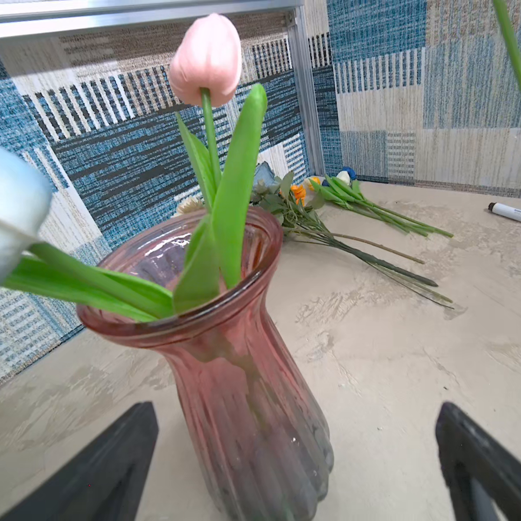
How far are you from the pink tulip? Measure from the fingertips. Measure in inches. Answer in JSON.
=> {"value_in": 6.0}
